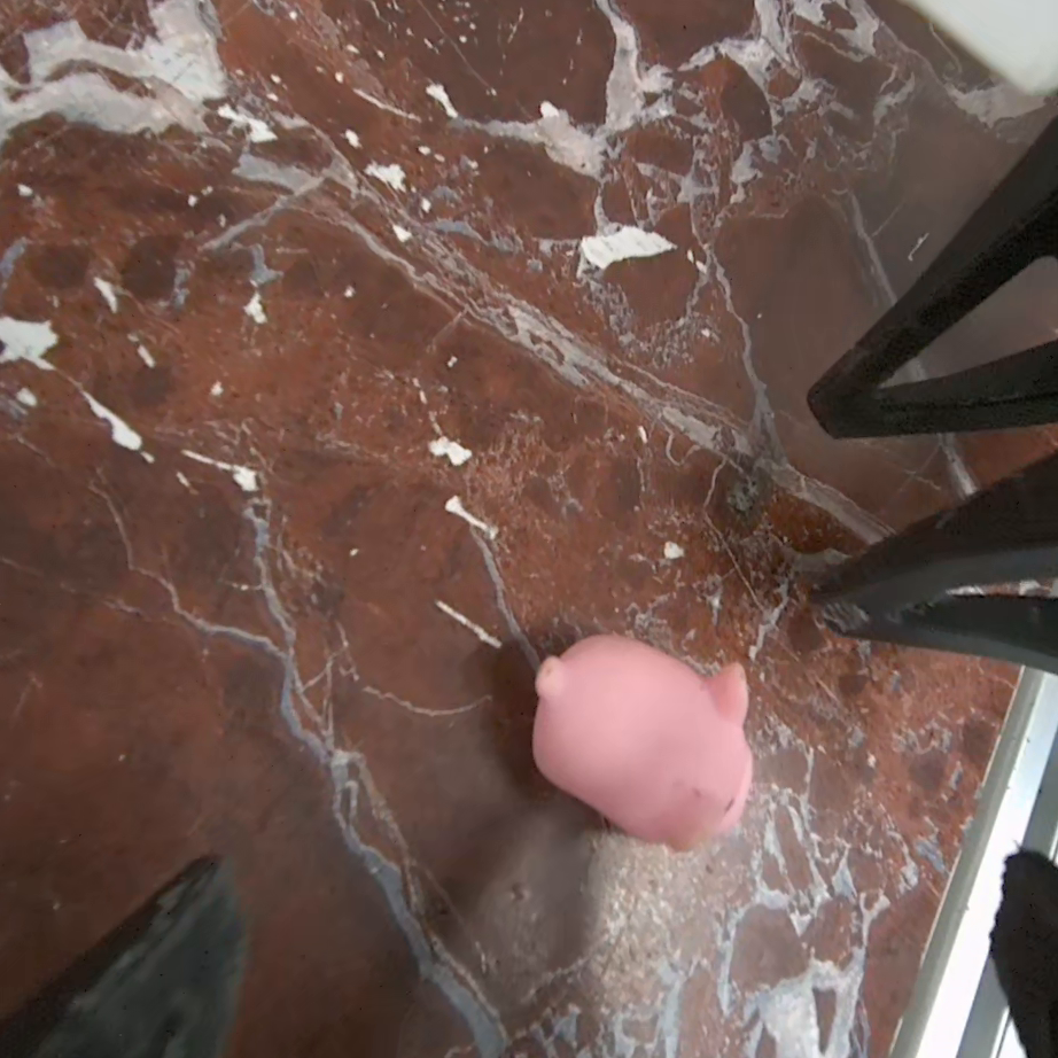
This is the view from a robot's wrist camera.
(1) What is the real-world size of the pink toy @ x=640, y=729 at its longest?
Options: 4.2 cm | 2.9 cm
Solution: 4.2 cm
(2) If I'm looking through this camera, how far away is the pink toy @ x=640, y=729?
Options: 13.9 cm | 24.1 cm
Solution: 13.9 cm
